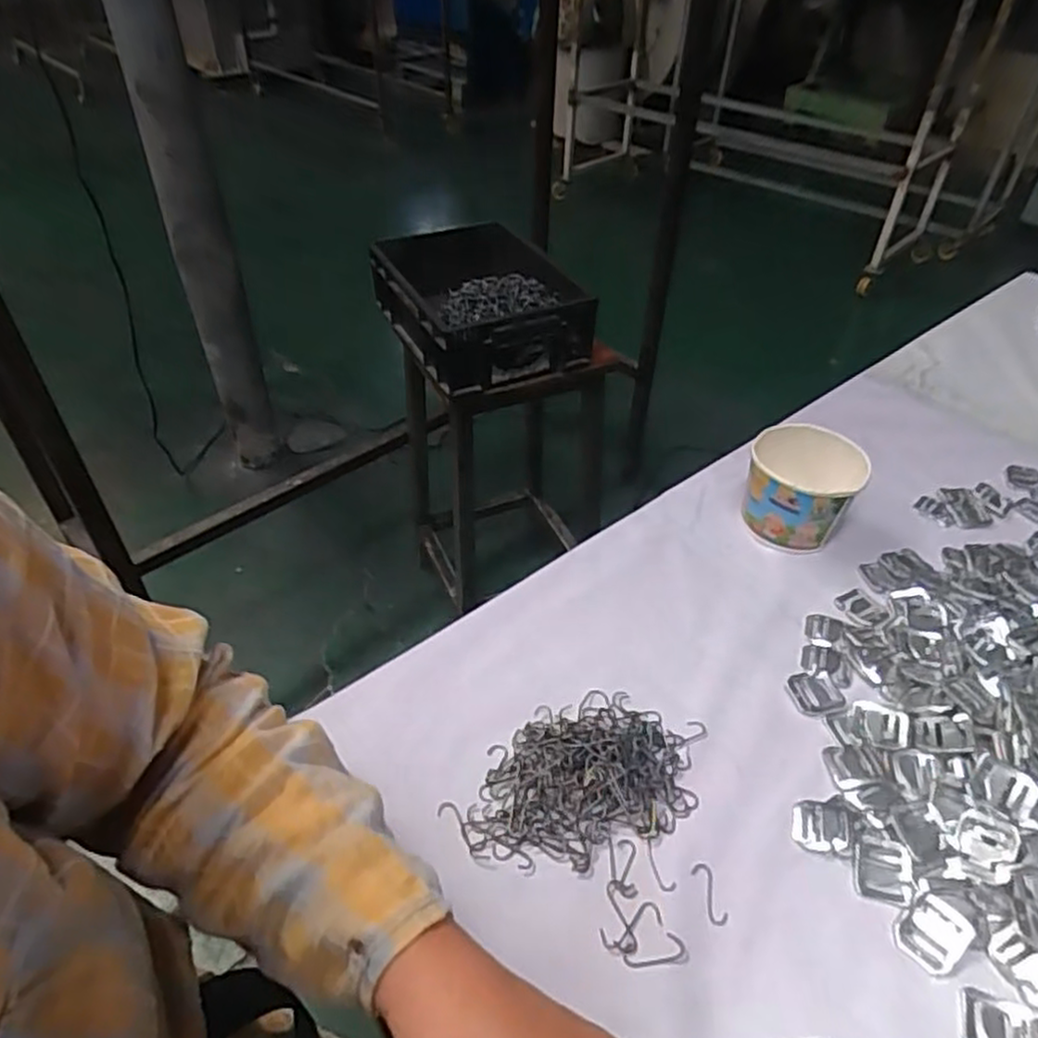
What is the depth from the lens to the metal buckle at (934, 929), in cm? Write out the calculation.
Edge pixels: (901, 913), (959, 963)
Actual size across the view ≈ 4.2 cm
Size in the image = sqrt((959 - 901)^2 + (963 - 913)^2) = 77 px
Focal length ≈ 720 px
Distance = focal length * actual size / size in the image = 720 * 4.2 / 77 = 39.3 cm
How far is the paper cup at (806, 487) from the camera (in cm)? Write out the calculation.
Edge pixels: (746, 478), (870, 478)
Actual size across the view ≈ 10.5 cm
Size in the image = 870 - 746 = 124 px
Distance = focal length * actual size / size in the image = 720 * 10.5 / 124 = 61.0 cm
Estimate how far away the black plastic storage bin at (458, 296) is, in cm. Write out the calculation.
Edge pixels: (377, 301), (598, 301)
Actual size across the view ≈ 35.2 cm
Size in the image = 598 - 377 = 221 px
Distance = focal length * actual size / size in the image = 720 * 35.2 / 221 = 114.7 cm
